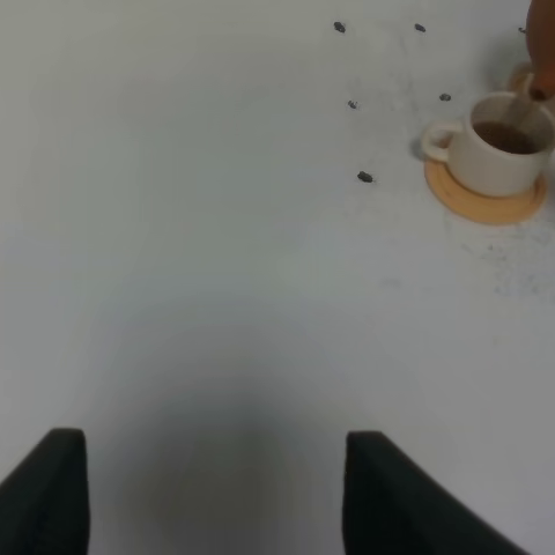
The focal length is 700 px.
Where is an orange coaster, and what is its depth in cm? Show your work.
Pixel: (493, 211)
Endpoints: (430, 188), (541, 204)
Apparent size = √((541 − 430)² + (204 − 188)²) = 112 px
Actual size ≈ 6.8 cm
Depth = focal length × actual size ÷ apparent size = 700 × 6.8 ÷ 112 = 42.5 cm
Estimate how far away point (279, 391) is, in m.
0.358
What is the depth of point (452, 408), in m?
0.359
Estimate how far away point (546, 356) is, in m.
0.378
